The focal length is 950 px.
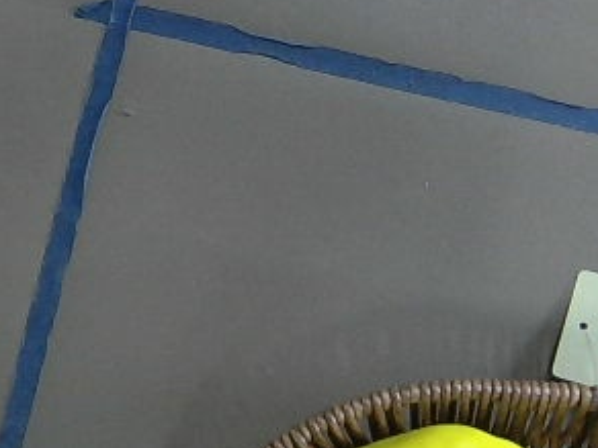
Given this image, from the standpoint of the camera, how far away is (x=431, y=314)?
0.36m

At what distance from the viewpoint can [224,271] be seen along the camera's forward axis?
35.7 cm

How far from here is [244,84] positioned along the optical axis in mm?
362

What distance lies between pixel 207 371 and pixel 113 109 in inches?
4.17

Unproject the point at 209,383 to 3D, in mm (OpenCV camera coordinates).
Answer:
(-33, 60, 355)

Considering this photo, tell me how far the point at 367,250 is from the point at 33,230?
127mm

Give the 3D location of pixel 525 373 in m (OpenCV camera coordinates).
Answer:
(0.083, 0.056, 0.365)

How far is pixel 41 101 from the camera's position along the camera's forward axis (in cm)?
35.5

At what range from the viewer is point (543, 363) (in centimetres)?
36.5

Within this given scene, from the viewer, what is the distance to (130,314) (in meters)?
0.35

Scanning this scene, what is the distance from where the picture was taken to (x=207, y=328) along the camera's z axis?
0.36 meters

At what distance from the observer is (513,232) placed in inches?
14.48

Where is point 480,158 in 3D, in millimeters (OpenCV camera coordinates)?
(68, -25, 368)

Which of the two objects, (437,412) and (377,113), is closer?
(437,412)

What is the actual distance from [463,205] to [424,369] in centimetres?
6.3

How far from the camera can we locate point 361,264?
0.36m

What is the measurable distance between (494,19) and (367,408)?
6.25 inches

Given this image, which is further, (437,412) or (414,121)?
(414,121)

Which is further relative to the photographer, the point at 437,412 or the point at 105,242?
the point at 105,242

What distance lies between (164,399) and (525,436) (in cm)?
12.8

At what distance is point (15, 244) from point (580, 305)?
0.699 ft
